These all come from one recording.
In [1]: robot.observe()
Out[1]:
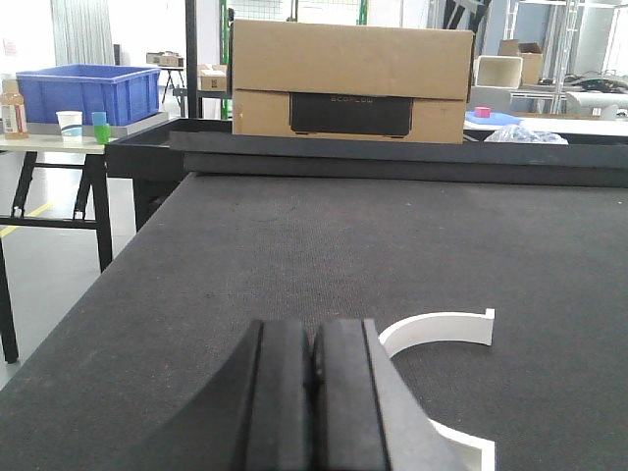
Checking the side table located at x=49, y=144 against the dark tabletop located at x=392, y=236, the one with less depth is the dark tabletop.
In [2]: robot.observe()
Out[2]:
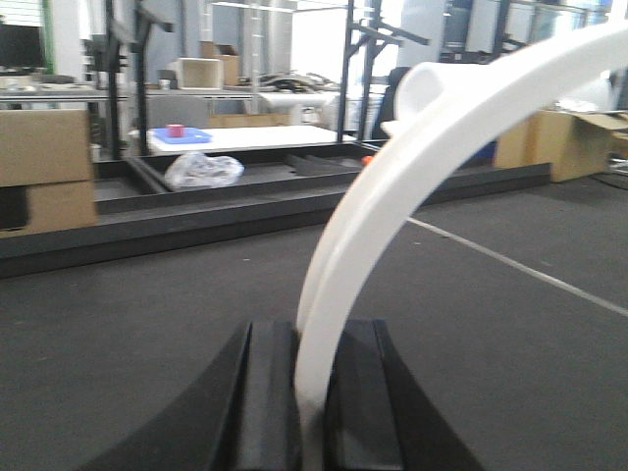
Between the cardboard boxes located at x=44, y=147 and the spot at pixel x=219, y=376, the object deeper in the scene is the cardboard boxes located at x=44, y=147.
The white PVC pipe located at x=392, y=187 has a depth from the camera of 9.2 centimetres.
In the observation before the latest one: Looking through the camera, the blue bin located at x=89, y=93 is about 140.7 centimetres away.
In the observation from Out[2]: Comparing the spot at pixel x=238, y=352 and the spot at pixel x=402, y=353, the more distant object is the spot at pixel x=402, y=353.
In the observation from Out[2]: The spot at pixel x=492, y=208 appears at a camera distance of 144.1 centimetres.
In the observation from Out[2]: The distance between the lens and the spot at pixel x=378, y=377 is 9.5 centimetres.
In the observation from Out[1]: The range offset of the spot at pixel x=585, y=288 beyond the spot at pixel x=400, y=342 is 12.7 centimetres.
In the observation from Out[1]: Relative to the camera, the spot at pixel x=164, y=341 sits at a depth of 40.9 centimetres.
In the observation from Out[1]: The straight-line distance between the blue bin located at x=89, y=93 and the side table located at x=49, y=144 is 20.1 centimetres.
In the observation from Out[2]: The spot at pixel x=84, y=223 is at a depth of 91.8 centimetres.
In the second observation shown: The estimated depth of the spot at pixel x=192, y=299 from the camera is 84.4 centimetres.
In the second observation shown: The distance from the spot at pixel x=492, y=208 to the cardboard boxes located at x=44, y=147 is 117.2 centimetres.
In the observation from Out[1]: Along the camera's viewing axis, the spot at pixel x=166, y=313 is 45.4 centimetres out.
